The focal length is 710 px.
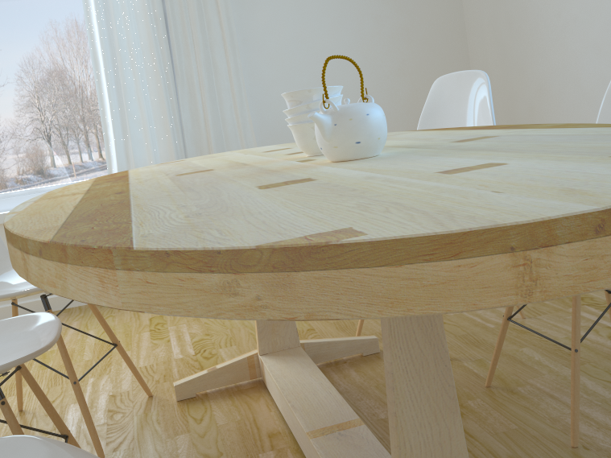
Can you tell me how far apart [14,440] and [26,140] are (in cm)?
307

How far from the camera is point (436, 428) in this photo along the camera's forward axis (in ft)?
3.51

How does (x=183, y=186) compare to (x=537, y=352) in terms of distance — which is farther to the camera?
(x=537, y=352)

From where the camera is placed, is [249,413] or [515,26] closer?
[249,413]

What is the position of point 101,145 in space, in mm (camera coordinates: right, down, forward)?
(-1084, -447, 3807)

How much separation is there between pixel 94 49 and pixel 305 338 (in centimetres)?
194

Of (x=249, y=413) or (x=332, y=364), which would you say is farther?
(x=332, y=364)

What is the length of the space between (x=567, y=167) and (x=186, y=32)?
313 cm

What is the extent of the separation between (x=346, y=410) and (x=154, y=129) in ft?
7.49

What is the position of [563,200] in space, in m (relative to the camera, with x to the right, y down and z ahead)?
(0.23, -0.03, 0.63)

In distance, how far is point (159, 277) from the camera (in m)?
0.70

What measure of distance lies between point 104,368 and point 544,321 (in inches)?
63.1

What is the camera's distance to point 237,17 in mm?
3800

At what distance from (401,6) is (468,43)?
469mm

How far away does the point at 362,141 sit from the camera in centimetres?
137

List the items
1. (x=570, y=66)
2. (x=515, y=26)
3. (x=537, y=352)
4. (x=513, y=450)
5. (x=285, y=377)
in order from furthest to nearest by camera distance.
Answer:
(x=515, y=26) > (x=570, y=66) > (x=537, y=352) > (x=285, y=377) > (x=513, y=450)

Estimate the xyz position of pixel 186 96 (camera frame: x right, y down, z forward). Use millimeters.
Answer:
(-625, -693, 3717)

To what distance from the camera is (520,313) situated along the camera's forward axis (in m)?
2.53

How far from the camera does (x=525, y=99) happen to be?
3.66 meters

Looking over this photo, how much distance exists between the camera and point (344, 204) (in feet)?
2.62

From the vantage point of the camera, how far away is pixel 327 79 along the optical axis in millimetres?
3960

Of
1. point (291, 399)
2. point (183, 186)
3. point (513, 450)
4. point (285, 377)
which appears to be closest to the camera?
point (183, 186)

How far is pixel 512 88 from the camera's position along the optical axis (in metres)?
3.76
